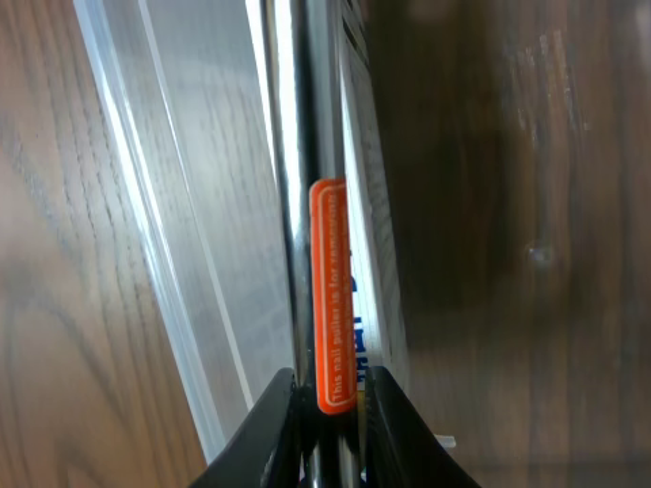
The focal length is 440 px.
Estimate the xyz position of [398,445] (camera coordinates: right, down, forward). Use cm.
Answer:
(1.0, 2.8, 6.1)

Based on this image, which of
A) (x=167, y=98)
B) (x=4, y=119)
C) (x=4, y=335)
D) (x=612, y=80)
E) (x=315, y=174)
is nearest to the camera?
(x=315, y=174)

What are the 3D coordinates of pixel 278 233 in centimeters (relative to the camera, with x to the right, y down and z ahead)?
(-2.0, -0.4, 19.3)

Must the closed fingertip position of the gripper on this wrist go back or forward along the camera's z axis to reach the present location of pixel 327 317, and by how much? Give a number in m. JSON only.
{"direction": "back", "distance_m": 0.023}

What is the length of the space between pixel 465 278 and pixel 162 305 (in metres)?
0.142

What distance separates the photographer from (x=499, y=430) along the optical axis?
18.6 cm

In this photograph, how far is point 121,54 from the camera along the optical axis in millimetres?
195

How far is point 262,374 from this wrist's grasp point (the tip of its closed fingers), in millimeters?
120

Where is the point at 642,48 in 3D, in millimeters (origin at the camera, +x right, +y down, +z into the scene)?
(108, -67, 149)

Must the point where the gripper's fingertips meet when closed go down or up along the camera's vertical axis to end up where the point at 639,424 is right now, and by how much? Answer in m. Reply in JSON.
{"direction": "down", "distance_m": 0.037}

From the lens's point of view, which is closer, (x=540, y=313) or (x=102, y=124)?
(x=540, y=313)

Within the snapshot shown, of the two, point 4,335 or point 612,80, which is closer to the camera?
point 612,80

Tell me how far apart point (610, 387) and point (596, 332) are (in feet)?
0.076

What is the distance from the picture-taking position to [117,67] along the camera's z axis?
197 mm

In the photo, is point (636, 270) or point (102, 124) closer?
point (636, 270)

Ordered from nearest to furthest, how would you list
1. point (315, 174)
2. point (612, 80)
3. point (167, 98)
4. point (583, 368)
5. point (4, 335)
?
1. point (315, 174)
2. point (612, 80)
3. point (583, 368)
4. point (167, 98)
5. point (4, 335)

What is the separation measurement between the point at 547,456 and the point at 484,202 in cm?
11.0

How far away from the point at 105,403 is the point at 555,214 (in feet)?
0.778

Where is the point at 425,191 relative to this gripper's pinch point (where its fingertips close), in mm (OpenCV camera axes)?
(40, -55, 80)

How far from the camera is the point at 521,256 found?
171 mm

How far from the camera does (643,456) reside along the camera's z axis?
0.570 ft

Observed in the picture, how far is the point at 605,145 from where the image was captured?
157 mm

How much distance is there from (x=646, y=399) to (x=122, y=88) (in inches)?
10.02

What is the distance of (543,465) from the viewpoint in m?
0.184

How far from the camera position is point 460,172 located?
0.170 meters

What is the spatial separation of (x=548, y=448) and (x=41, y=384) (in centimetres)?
25.9

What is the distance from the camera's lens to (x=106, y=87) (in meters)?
0.200
